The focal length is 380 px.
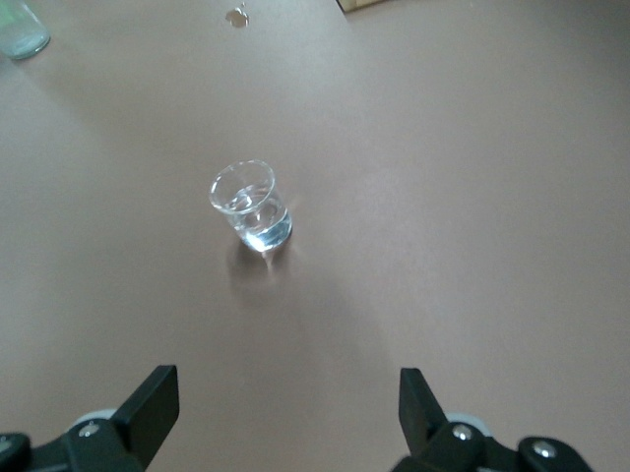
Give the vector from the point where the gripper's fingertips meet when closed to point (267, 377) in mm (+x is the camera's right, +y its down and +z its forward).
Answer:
(-23, 35, 93)

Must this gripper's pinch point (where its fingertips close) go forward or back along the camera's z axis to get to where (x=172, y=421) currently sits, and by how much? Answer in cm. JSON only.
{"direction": "back", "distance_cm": 1.9}

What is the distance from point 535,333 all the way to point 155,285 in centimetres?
28.2

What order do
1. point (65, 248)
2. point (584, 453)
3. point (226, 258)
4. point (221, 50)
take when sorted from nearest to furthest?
point (584, 453) → point (226, 258) → point (65, 248) → point (221, 50)

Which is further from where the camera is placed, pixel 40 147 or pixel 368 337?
pixel 40 147

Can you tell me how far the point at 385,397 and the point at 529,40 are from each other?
368 mm

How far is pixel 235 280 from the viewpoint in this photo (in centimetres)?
30.0

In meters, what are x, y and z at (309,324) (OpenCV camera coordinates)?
(-0.006, 0.062, 0.270)

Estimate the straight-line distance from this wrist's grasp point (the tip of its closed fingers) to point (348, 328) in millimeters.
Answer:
105

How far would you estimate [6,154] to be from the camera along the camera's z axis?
445 millimetres

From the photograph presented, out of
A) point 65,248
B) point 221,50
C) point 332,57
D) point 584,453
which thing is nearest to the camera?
point 584,453

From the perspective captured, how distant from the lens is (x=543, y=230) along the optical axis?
0.893 feet

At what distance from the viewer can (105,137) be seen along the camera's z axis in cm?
42.6

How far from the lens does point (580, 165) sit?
293 mm

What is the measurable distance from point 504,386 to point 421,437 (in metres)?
0.137

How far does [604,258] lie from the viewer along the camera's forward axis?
25.4 centimetres

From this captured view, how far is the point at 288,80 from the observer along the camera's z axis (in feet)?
1.362

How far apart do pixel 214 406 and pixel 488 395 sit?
175 millimetres

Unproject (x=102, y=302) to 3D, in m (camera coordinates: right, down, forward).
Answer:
(-0.178, 0.054, 0.313)

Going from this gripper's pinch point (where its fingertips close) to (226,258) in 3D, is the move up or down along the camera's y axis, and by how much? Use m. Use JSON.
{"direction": "up", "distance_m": 0.043}

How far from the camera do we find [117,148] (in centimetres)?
41.1

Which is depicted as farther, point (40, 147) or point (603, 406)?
point (40, 147)

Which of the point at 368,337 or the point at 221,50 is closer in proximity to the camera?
the point at 368,337

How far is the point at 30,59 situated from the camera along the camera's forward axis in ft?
1.819

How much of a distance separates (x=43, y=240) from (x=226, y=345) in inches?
9.02

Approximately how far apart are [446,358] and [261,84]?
337 mm

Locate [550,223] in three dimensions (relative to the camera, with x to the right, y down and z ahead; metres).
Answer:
(0.169, -0.010, 0.274)
